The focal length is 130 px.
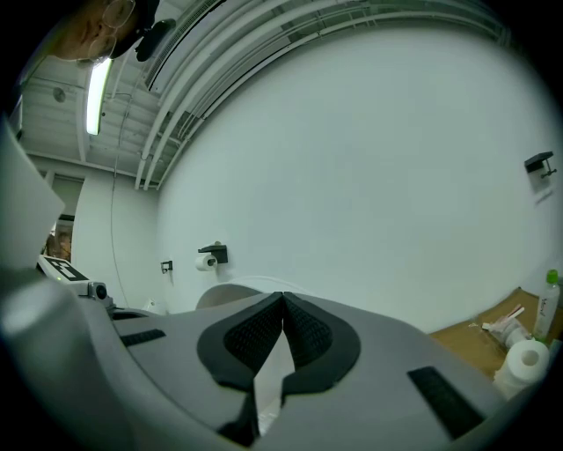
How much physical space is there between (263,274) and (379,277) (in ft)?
1.435

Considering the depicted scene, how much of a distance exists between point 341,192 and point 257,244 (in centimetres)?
40.3

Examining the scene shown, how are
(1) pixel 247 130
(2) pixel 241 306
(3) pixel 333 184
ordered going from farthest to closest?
(1) pixel 247 130, (3) pixel 333 184, (2) pixel 241 306

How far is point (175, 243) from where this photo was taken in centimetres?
115.8

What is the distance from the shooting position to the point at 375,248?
0.351m

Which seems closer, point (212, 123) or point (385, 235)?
point (385, 235)

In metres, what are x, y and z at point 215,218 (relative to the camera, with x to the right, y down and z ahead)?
(-0.416, -0.051, 0.773)

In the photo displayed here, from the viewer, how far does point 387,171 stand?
0.344 meters

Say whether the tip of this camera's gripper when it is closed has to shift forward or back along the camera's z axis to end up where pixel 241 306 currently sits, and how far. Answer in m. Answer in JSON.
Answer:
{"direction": "back", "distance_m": 0.024}

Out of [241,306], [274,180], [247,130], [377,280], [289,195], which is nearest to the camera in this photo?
[241,306]

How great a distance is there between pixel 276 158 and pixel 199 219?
72.4 cm

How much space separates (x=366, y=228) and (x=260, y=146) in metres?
0.630

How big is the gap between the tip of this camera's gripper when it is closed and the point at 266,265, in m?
0.461

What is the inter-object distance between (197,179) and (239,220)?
724mm

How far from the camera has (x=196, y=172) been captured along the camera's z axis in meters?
1.033

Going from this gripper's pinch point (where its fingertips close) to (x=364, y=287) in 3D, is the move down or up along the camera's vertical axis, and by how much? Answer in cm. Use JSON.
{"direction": "down", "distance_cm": 13.8}

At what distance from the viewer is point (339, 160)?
43.0cm

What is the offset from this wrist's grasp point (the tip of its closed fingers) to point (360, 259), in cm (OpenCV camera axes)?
(24.6, 5.0, 26.5)

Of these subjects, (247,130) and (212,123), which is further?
(212,123)

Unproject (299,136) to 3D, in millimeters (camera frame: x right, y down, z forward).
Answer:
(74, -402, 523)

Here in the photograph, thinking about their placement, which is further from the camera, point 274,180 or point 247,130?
point 247,130

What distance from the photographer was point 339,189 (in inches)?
16.69

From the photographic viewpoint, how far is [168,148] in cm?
150.8

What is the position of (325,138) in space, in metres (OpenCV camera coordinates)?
(0.169, -0.351, 0.462)

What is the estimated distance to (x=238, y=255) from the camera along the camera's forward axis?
2.099ft

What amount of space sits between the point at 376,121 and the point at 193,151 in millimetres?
1599

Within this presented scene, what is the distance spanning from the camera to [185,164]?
1261mm
